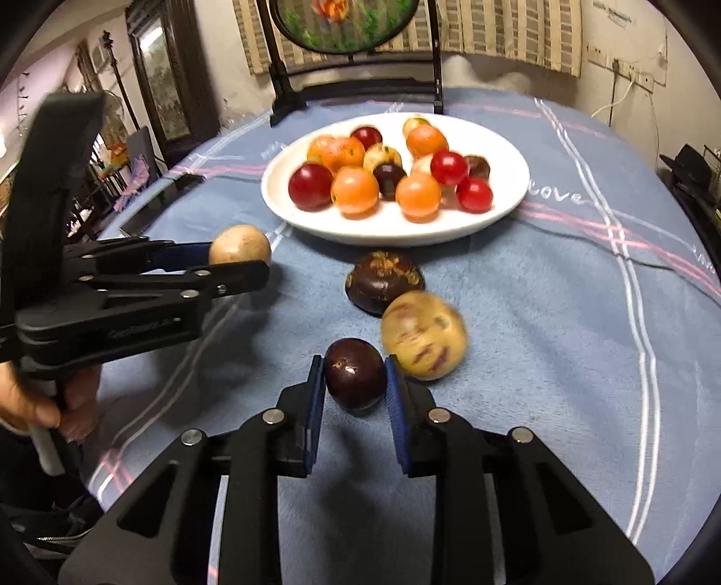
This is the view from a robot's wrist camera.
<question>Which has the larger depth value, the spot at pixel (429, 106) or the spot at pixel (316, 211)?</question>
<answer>The spot at pixel (429, 106)</answer>
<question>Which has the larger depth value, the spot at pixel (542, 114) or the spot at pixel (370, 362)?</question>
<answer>The spot at pixel (542, 114)</answer>
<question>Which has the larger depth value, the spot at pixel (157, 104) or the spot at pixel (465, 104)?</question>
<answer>The spot at pixel (157, 104)</answer>
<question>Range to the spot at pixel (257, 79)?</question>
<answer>107.8 cm</answer>
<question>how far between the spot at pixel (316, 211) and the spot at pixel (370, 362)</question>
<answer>16.7 cm</answer>
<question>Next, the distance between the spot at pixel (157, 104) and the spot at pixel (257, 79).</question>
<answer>75.7 cm</answer>
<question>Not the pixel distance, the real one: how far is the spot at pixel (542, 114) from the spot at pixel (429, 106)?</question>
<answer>23.0 cm</answer>
